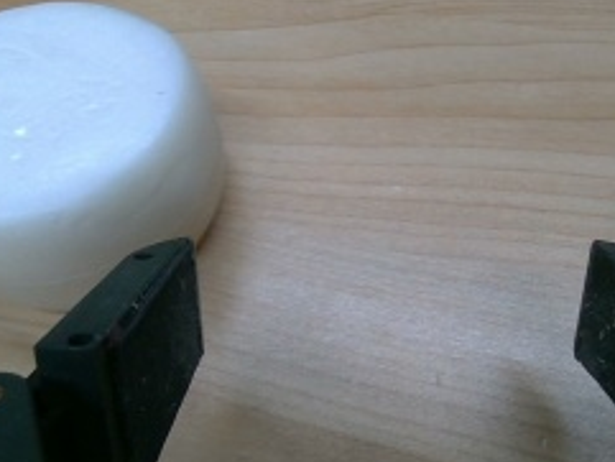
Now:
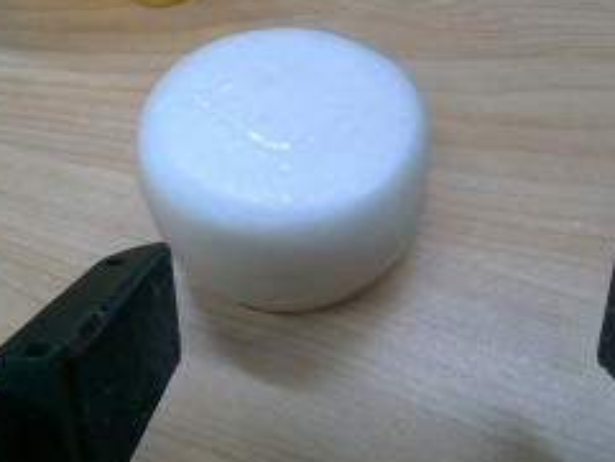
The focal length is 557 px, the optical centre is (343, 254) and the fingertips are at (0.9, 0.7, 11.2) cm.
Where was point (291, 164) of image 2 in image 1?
[26, 152]
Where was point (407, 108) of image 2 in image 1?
[168, 80]
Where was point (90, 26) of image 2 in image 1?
out of view
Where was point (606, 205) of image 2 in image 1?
[428, 165]
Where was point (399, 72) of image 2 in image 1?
[168, 41]
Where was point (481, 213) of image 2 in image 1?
[297, 185]
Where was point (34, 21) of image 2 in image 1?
out of view
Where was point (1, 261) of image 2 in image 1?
out of view
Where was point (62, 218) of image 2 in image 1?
out of view
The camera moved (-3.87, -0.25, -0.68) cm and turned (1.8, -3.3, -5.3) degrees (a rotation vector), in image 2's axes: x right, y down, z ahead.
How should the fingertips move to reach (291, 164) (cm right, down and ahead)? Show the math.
In image 1: (26, 152)
Lens distortion: small
Corrected for the turn = (26, 152) rotated by (-1.8, 3.3, 5.3) degrees = (78, 146)
Disparity in x = 78 - 291 = -213 px
Pixels from centre = 78 - 343 = -265 px
Depth = (focal length * move right - pixels from centre * move ahead) / disparity = (557 * (-3.87) - (-265) * (-0.68)) / (-213) = (-2155.59 - 180.2) / (-213) = -2335.79 / (-213) = 11.0 cm
Right of the camera = (x - centre x) * depth / focal length = (291 - 343) * 11.0 / 557 = -1.0 cm
Down from the camera = (y - centre y) * depth / focal length = (164 - 254) * 11.0 / 557 = -1.8 cm
Offset = (right, down, depth) - fingertips = (-1.0, -1.8, 11.0) - (0.9, 0.7, 11.2) = (-1.9, -2.5, -0.2) cm
Between the fingers? no
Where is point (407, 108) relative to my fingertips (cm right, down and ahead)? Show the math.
In image 1: (168, 80)
Lens distortion: small
Corrected for the turn = (168, 80) rotated by (-1.8, 3.3, 5.3) degrees = (220, 88)
Disparity in x = 220 - 407 = -187 px
Pixels from centre = 220 - 343 = -123 px
Depth = (focal length * move right - pixels from centre * move ahead) / disparity = (557 * (-3.87) - (-123) * (-0.68)) / (-187) = (-2155.59 - 83.64) / (-187) = -2239.23 / (-187) = 12.0 cm
Right of the camera = (x - centre x) * depth / focal length = (407 - 343) * 12.0 / 557 = 1.4 cm
Down from the camera = (y - centre y) * depth / focal length = (108 - 254) * 12.0 / 557 = -3.1 cm
Offset = (right, down, depth) - fingertips = (1.4, -3.1, 12.0) - (0.9, 0.7, 11.2) = (0.5, -3.8, 0.8) cm
Between the fingers? no
